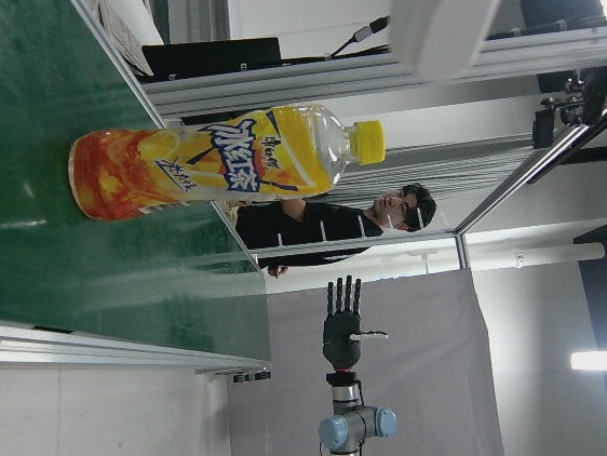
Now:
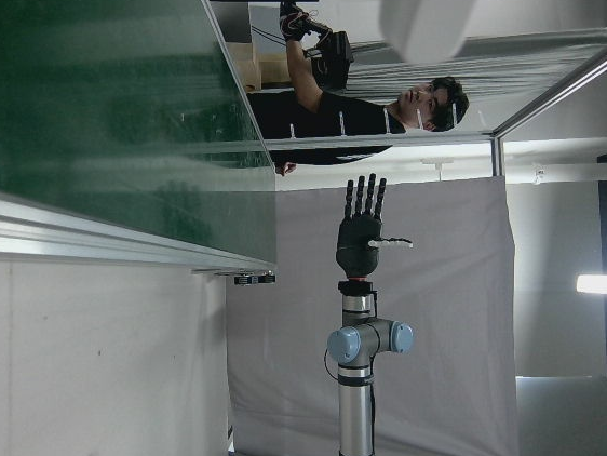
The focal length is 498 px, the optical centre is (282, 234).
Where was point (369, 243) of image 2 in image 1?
[351, 337]
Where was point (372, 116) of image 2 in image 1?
[351, 220]
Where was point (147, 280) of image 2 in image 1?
[157, 381]
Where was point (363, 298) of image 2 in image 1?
[350, 388]
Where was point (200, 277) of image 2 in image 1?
[202, 377]
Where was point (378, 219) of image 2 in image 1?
[357, 315]
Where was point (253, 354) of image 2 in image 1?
[255, 450]
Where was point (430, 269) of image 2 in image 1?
[413, 357]
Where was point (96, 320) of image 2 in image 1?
[117, 416]
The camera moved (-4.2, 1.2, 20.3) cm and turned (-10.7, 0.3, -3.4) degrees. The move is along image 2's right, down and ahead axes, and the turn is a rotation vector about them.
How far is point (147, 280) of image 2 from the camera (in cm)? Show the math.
In image 1: (157, 381)
Lens distortion: small
Without the rotation = (157, 381) rotated by (10.7, -0.3, 3.4) degrees = (153, 277)
Disparity in x = 153 - 147 = 6 px, too small to triangulate
Estimated depth ≈ 92.1 cm
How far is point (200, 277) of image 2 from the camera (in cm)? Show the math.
In image 1: (202, 377)
Lens distortion: small
Without the rotation = (202, 377) rotated by (10.7, -0.3, 3.4) degrees = (197, 276)
Disparity in x = 197 - 200 = -3 px, too small to triangulate
Estimated depth ≈ 132.9 cm
